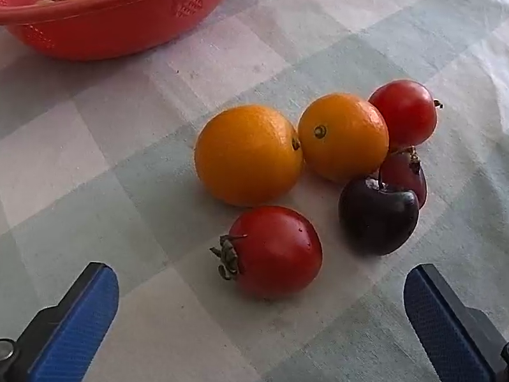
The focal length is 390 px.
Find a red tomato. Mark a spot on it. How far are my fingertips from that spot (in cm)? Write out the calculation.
Where the fingertips would meet: pixel (259, 263), depth ~ 13.1 cm
Red tomato: pixel (270, 249), depth ~ 12.1 cm
Forward = object depth - fingertip depth = 12.1 - 13.1 = -1.0 cm
Right of the fingertips ~ 0.4 cm
Down from the fingertips ~ -0.7 cm
Total distance = sqrt(forward**2 + right**2 + down**2) = sqrt((-1.0)**2 + 0.4**2 + (-0.7)**2) = 1.3 cm
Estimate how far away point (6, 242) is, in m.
0.14
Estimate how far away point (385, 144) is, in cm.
14.9
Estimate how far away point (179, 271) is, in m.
0.14
